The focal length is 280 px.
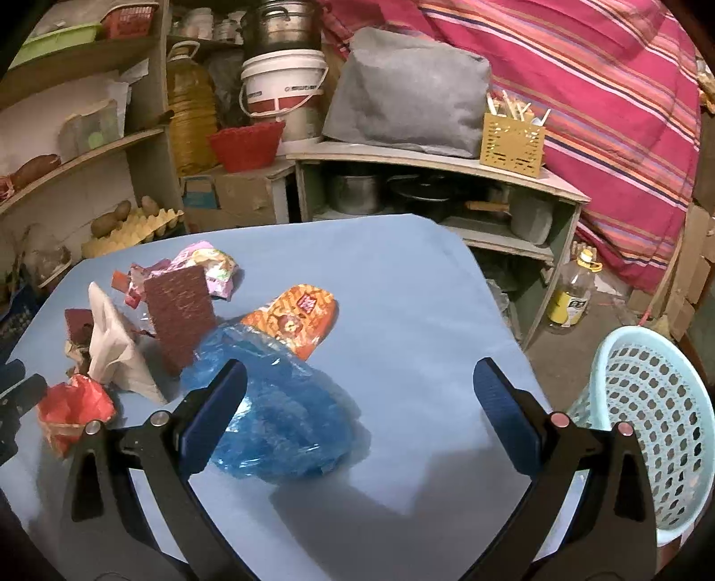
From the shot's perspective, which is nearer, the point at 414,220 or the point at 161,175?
the point at 414,220

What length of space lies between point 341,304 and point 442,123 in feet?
1.905

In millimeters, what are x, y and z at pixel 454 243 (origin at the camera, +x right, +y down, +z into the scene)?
(151, -63, 407)

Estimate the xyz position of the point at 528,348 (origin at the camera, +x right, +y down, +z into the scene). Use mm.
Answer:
(613, 227, 832)

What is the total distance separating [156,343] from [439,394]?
261 mm

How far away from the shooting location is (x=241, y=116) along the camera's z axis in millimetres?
816

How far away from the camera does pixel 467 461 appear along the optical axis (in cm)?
13.8

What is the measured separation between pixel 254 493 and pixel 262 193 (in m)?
0.609

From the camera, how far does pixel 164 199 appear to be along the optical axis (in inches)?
26.73

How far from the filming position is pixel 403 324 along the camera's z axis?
242 millimetres

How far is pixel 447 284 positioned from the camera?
0.940 ft

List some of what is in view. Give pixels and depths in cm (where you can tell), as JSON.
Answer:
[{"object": "red wrapper", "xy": [73, 409]}, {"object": "light blue perforated basket", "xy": [648, 429]}, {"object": "blue plastic bag", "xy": [286, 415], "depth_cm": 11.9}]

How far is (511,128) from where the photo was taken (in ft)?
1.625

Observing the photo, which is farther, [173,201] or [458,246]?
[173,201]

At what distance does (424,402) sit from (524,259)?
858 millimetres

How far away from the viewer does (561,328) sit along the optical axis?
852 mm

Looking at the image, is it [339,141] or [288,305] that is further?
[339,141]

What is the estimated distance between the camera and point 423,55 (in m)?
0.508
